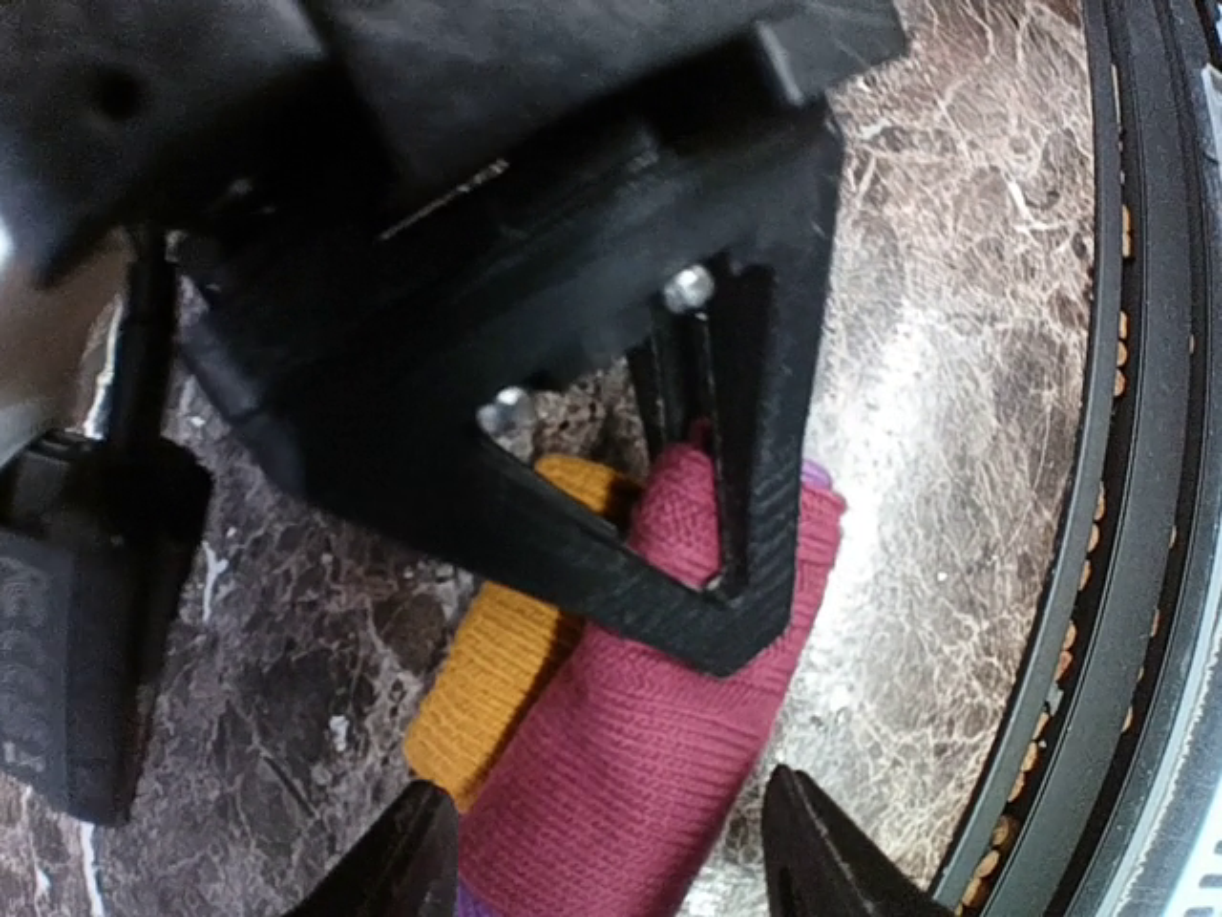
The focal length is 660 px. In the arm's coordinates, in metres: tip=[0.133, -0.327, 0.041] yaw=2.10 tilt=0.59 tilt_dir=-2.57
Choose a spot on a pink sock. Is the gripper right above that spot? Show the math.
Pink sock: pixel (596, 820)
Going straight down, the gripper lands at: (609, 803)
Gap right in the picture ~ -0.002 m
Gap up in the picture ~ -0.003 m
Picture right, in the arm's axes = (cos(yaw), sin(yaw)) = (cos(2.10), sin(2.10)) = (-0.505, 0.863)
Picture up, in the arm's axes = (-sin(yaw), cos(yaw)) = (-0.863, -0.505)
Move = gap right * picture right + gap up * picture up = -0.002 * (-0.505, 0.863) + (-0.003) * (-0.863, -0.505) = (0.004, 0.000) m
Target = tip + move = (0.133, -0.327) + (0.004, 0.000) = (0.137, -0.327) m
Distance to move = sqrt(0.004**2 + 0.000**2) = 0.004 m
Lined up (within 0.02 m)? 0.004 < 0.02, so yes
